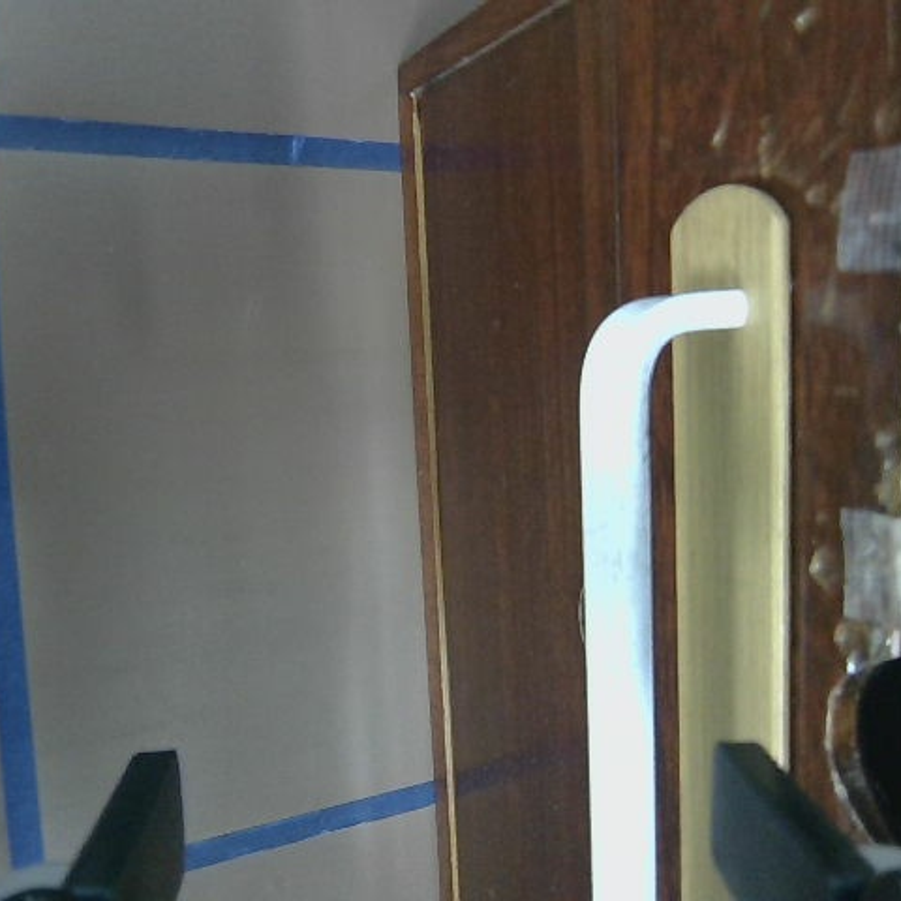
1. To center the white handle on the gripper's axis, what sideways and vertical motion is required in m?
right by 0.038 meters, up by 0.079 meters
2. What distance is the white handle from the camera at in m?
0.167 meters
